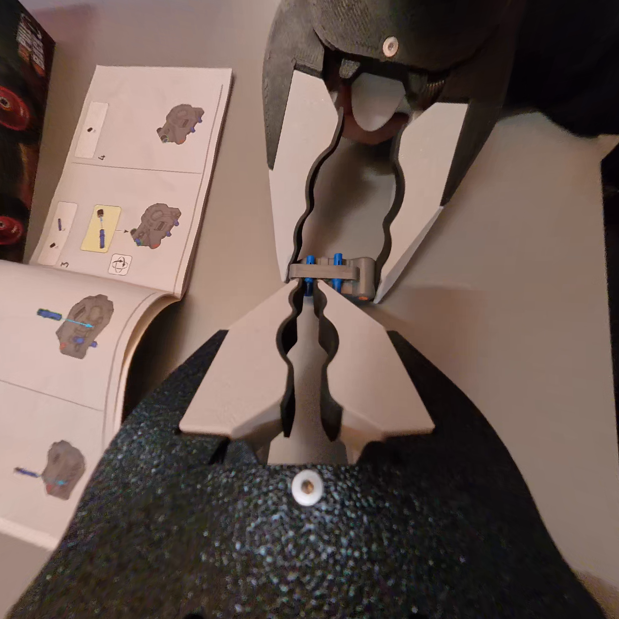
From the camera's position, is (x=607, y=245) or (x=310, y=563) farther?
(x=607, y=245)

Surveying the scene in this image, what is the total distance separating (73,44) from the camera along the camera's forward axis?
0.24 meters

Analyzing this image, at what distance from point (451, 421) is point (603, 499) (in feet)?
0.59

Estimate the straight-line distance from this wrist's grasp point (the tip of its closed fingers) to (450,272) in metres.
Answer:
0.10

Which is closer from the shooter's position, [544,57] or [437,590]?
[437,590]

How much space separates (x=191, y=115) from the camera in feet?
0.71

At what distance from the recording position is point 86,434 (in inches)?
6.18

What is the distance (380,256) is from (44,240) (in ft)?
0.85

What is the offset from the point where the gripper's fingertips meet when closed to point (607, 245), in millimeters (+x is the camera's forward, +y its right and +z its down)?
(33, 213, -32)

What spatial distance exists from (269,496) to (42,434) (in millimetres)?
198

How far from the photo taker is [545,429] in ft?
0.53

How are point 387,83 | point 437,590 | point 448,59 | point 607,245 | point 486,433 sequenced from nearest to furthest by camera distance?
point 437,590 < point 486,433 < point 448,59 < point 387,83 < point 607,245

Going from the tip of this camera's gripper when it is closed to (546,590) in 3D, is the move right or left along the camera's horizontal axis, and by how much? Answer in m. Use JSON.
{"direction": "right", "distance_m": 0.036}

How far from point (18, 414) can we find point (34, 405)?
0.043 feet

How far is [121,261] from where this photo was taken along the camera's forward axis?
198mm

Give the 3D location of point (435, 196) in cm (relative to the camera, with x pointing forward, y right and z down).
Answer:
(12.6, 6.1, -5.5)

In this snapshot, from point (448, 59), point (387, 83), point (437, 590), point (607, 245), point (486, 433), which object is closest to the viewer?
point (437, 590)

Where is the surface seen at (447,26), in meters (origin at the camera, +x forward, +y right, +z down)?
(0.096, 0.051, -0.105)

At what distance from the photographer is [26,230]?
209 millimetres

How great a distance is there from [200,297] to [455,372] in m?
0.18

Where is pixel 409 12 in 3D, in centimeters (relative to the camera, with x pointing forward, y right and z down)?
(9.6, 3.7, -11.0)

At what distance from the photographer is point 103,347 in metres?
0.15

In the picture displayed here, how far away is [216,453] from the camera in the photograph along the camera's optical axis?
0.06m

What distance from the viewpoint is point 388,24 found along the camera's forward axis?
9.8cm

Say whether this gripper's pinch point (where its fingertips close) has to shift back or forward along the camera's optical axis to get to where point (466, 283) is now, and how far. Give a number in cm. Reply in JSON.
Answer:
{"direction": "forward", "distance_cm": 2.6}

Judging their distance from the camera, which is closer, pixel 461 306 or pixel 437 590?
pixel 437 590

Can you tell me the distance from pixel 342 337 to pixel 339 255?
0.07 metres
